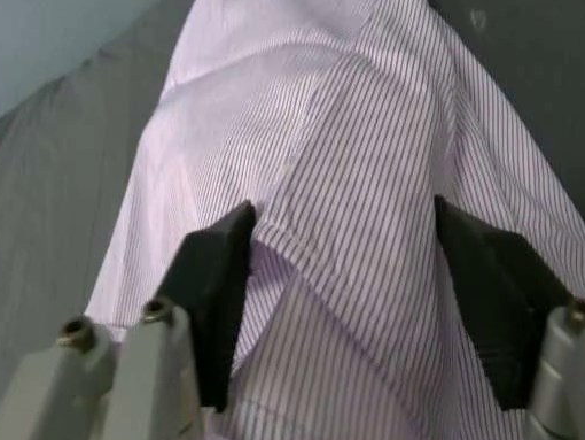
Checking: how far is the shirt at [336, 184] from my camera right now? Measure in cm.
It's roughly 14.5 cm from the lens.

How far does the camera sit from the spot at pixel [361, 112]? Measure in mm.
About 159 mm.

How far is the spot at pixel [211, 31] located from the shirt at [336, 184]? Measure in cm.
Roughly 15.5 cm.

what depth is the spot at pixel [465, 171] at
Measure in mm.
179 mm.

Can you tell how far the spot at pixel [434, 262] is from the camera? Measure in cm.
Roughly 14.2 cm.

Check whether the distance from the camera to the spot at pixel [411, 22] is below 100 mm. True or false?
false

